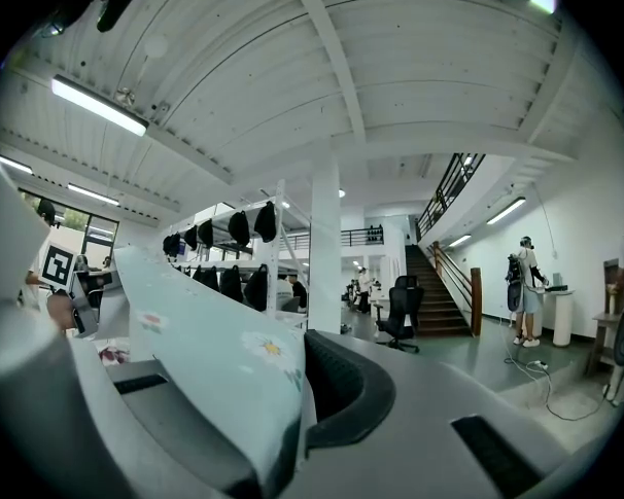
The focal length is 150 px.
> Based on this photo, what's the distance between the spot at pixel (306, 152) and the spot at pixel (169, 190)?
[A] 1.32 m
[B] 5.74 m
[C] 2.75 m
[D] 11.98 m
C
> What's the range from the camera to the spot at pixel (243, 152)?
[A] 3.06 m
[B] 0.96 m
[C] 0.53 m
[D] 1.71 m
D
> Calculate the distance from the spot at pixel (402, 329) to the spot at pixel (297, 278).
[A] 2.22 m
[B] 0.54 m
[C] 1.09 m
A
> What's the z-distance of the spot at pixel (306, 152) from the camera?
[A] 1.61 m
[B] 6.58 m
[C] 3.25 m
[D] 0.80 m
A
